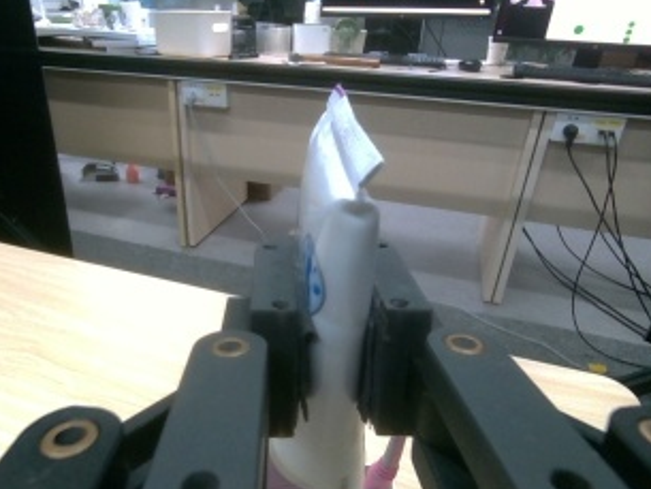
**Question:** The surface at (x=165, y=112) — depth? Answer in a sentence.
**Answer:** From where the picture was taken, the surface at (x=165, y=112) is about 1614 millimeters away.

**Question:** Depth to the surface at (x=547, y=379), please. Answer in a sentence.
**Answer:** From the viewpoint of this photo, the surface at (x=547, y=379) is 430 millimeters away.

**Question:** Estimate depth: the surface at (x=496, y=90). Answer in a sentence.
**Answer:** The depth of the surface at (x=496, y=90) is 973 millimeters.

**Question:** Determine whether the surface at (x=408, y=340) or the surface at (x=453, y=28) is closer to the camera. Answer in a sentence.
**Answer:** In the comparison between the surface at (x=408, y=340) and the surface at (x=453, y=28), the closer to the camera is the surface at (x=408, y=340).

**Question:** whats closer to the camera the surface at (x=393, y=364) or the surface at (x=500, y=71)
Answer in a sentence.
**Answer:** Between the surface at (x=393, y=364) and the surface at (x=500, y=71), the one more in the foreground is the surface at (x=393, y=364).

